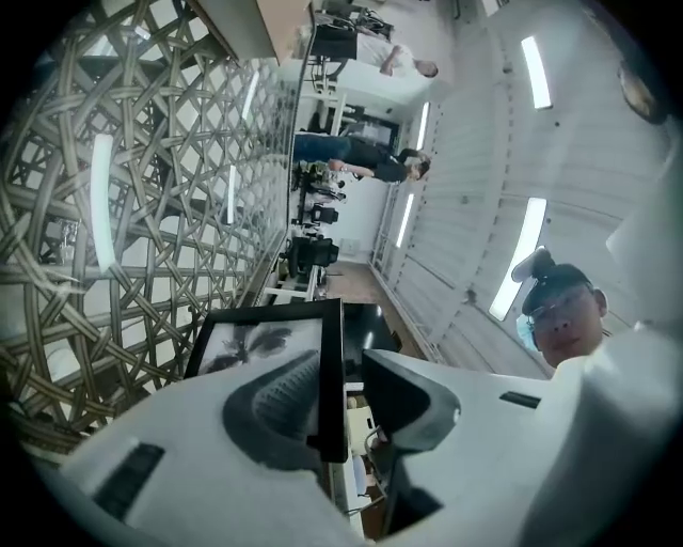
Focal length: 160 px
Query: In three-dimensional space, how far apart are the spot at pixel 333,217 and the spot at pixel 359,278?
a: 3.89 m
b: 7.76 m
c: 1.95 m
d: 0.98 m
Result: c
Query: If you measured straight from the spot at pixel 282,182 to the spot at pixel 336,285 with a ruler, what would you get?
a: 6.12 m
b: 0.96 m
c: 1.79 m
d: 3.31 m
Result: d
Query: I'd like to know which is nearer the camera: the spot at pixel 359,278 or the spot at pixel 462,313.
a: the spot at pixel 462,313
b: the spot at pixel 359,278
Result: a
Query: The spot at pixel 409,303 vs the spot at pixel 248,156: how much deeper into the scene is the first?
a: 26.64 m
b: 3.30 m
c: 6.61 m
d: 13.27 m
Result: b
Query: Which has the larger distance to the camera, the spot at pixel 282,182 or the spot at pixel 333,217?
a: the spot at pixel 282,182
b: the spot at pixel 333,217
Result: b
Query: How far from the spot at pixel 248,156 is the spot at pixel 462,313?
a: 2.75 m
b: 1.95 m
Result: a
